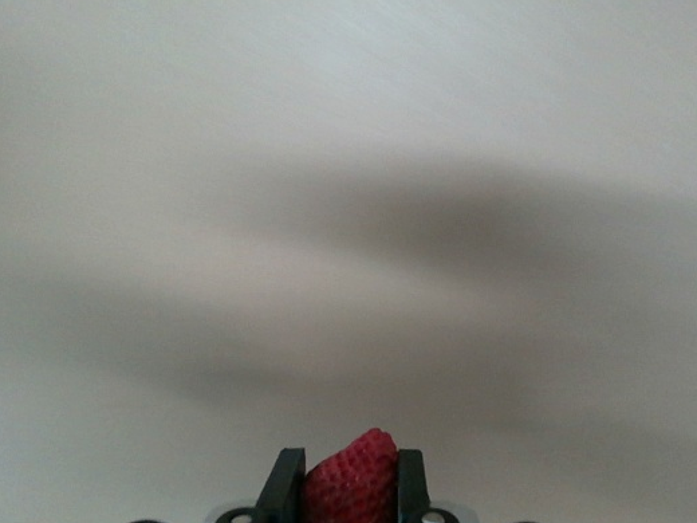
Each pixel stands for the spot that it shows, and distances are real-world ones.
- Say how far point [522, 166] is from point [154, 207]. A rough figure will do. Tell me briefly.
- About 14 centimeters.
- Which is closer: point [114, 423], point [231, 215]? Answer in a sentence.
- The nearer one is point [231, 215].
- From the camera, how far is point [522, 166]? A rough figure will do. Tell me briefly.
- Maybe 18 centimeters.
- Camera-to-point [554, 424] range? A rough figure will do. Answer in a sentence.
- Its depth is about 21 centimeters.
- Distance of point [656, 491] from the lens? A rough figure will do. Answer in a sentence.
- It's 21 centimeters away.
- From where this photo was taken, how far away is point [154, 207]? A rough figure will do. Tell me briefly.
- Somewhere near 21 centimeters.
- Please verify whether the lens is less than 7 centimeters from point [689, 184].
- No.
